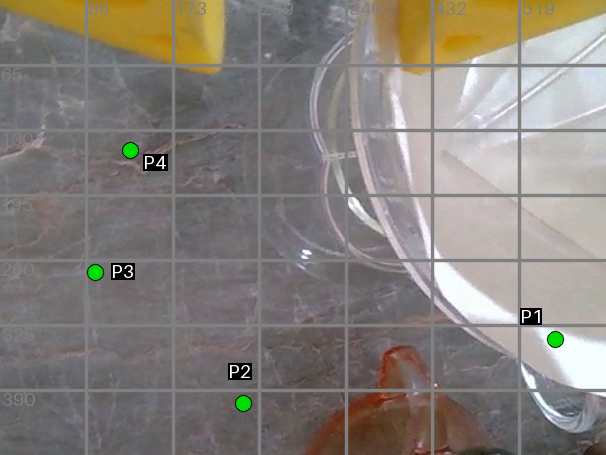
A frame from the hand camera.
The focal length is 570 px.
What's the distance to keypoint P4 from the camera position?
270 mm

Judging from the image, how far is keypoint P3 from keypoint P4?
60 mm

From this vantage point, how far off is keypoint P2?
280 mm

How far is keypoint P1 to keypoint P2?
213 mm

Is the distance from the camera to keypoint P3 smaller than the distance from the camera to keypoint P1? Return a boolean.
false

